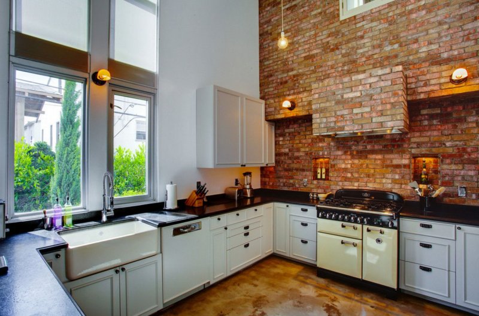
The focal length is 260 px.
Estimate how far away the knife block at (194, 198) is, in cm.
338.7
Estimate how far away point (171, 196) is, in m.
3.135
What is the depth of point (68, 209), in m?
2.398
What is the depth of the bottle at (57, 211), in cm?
233.4
